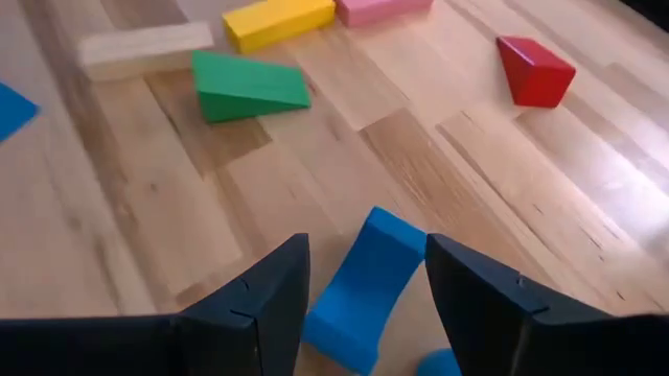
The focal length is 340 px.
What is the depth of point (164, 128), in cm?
18.9
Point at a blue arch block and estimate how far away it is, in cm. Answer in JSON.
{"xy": [364, 284], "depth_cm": 14.9}
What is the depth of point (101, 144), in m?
0.181
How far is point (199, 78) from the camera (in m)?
0.175
